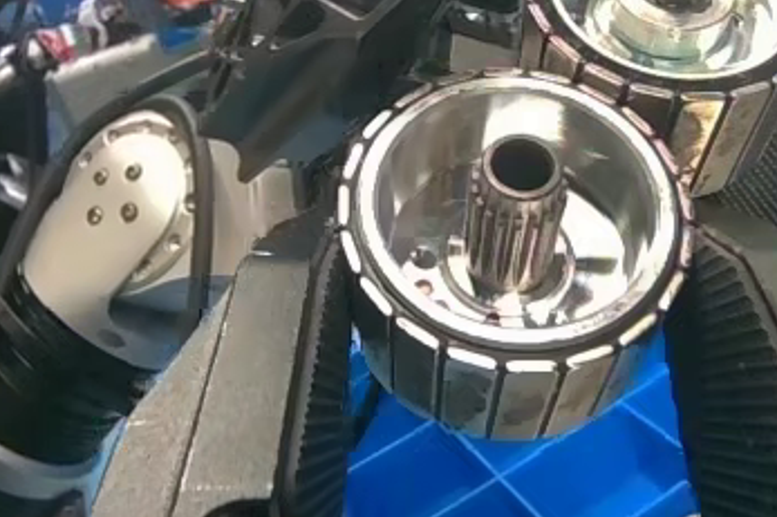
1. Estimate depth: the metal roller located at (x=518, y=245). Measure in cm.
Along the camera's viewing axis, the metal roller located at (x=518, y=245) is 8.1 centimetres out.
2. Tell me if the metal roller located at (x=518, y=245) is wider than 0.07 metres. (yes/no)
No
